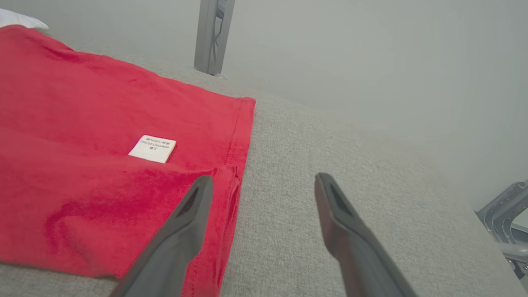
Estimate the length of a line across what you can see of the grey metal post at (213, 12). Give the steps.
Real span: about 7.4 cm
Opposite edges: (199, 10), (233, 15)
Span in pixels = sqrt((233 - 199)^2 + (15 - 10)^2) = 34 px
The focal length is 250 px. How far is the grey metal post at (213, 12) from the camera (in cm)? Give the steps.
Depth = focal length * real span / span in pixels = 250 * 7.4 / 34 = 54.4 cm
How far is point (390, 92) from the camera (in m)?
0.60
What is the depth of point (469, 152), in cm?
66.1
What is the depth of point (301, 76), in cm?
60.9
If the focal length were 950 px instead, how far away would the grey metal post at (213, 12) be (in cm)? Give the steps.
Depth = focal length * real span / span in pixels = 950 * 7.4 / 34 = 206.8 cm
